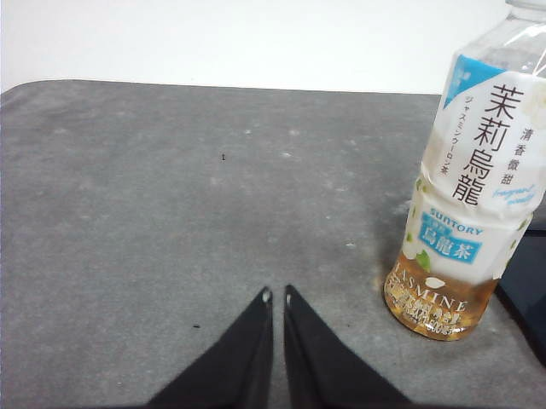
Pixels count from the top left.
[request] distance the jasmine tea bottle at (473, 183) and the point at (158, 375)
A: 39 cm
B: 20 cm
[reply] B
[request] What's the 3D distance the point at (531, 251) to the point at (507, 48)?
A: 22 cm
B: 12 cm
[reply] A
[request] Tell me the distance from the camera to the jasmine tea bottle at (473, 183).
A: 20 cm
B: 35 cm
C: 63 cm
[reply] A
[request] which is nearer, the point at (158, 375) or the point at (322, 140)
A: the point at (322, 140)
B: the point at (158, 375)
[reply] B
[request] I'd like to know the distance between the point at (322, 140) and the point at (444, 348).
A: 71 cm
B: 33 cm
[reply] B
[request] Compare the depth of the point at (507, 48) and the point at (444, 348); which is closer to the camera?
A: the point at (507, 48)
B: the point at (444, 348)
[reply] A
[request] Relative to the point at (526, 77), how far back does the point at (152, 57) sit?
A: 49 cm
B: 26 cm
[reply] A
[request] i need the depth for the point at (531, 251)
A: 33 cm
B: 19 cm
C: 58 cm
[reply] A
